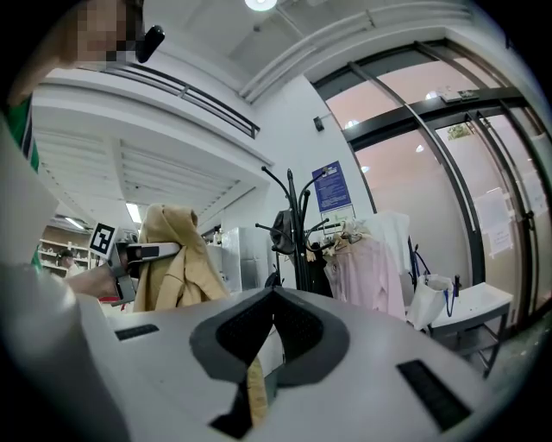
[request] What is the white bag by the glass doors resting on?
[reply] A white table or bench
[request] What's the depth to the coat rack at pixel (299, 246)? Give it in millimetres.
[reply] roughly 508 millimeters
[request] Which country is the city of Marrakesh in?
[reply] Marrakesh is in Morocco.
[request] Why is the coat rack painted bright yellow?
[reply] It isn't yellow; it's black.
[request] Which of these is closer to the viewer: the spot at (297, 165) or the garment at pixel (172, 259)?
[reply] the garment at pixel (172, 259)
[request] i need the depth for the spot at (306, 170)
Give it in millimetres.
[reply] roughly 1366 millimeters
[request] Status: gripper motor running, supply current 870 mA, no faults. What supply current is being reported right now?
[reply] 870 mA
[request] From the garment at pixel (172, 259), how far is the coat rack at pixel (299, 246)? Give it in millimetres.
[reply] roughly 419 millimeters
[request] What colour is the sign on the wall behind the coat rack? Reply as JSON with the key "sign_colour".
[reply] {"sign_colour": "blue"}
